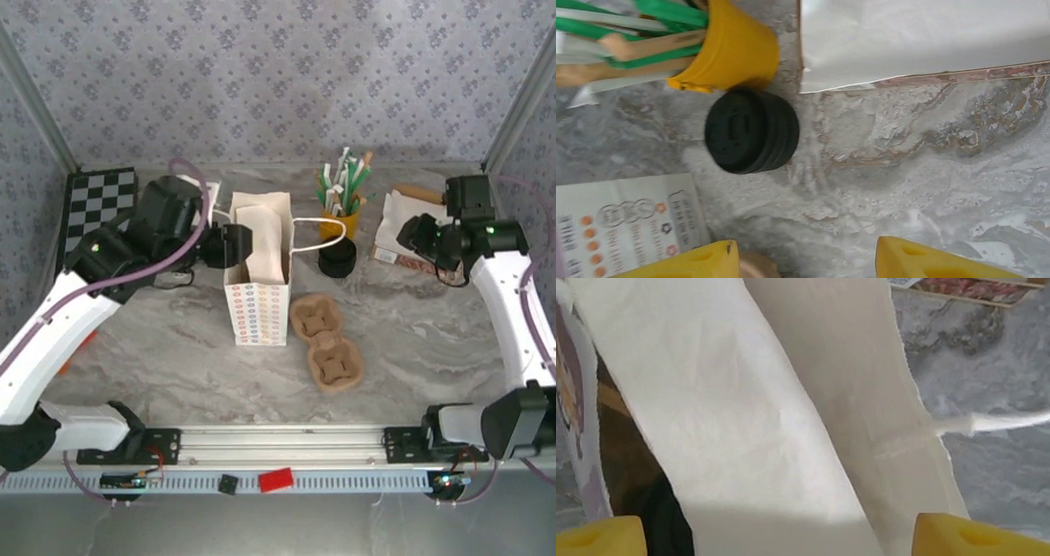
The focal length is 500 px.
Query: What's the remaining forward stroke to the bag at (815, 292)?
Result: 15.9 centimetres.
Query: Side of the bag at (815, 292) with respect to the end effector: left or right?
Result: Right.
